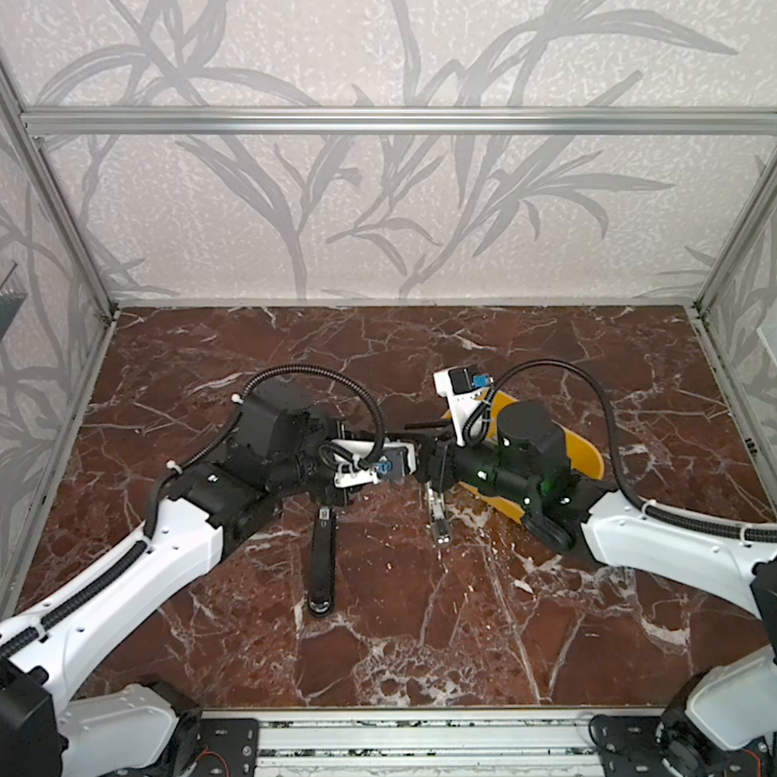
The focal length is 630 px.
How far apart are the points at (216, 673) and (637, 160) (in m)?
1.006
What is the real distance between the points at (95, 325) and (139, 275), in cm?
14.1
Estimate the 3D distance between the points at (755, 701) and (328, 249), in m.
0.917
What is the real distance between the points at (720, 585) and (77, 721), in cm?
53.9
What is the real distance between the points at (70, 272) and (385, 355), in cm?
59.6
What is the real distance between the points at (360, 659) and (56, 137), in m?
0.902
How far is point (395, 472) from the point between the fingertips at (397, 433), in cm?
17.0
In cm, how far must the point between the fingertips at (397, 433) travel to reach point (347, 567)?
22.8
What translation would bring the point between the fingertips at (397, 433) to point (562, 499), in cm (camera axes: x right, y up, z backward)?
17.1, -5.2, 15.6
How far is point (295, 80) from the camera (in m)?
0.940
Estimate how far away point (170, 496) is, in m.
0.566
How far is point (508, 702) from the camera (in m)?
0.797
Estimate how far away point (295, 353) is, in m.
1.166
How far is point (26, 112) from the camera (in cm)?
94.6
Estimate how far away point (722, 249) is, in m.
1.183
